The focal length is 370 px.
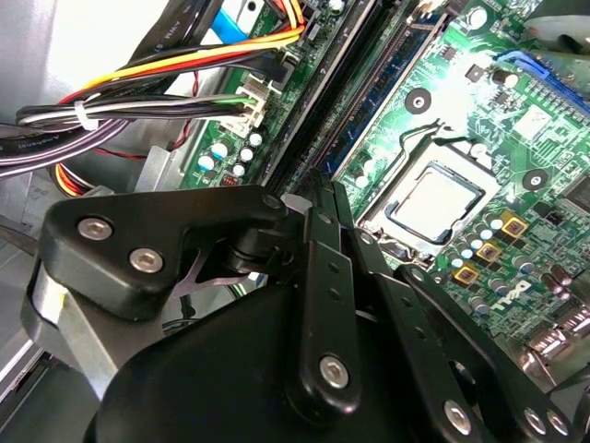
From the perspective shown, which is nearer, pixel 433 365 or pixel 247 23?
pixel 433 365

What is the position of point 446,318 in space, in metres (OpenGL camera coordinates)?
(0.046, -0.030, -0.109)

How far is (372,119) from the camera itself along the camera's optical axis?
170mm

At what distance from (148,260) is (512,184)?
18.1cm

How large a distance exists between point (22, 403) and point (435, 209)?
9.26 inches

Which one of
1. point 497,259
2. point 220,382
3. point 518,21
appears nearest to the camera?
point 220,382

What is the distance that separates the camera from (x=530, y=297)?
220mm

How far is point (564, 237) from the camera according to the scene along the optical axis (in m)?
0.199

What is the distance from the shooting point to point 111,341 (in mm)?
69

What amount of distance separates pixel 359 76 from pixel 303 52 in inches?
1.04

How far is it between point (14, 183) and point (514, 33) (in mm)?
218

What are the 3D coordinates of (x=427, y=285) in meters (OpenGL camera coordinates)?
(0.045, -0.023, -0.123)

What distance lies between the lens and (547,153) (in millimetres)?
176

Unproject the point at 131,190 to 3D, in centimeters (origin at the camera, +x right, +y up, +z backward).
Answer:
(-9.5, 1.6, -21.3)

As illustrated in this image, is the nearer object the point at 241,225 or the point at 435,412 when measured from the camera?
the point at 435,412

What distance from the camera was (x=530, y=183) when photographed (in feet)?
0.604

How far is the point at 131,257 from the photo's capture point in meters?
0.074

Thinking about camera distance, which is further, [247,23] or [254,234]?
[247,23]

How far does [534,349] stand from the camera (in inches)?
9.20

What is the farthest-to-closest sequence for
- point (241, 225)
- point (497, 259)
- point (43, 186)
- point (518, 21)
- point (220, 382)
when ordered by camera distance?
point (497, 259) → point (43, 186) → point (518, 21) → point (241, 225) → point (220, 382)

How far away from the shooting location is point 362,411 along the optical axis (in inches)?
2.69

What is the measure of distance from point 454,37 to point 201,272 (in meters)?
0.141

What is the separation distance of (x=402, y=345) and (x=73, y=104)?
0.402 ft
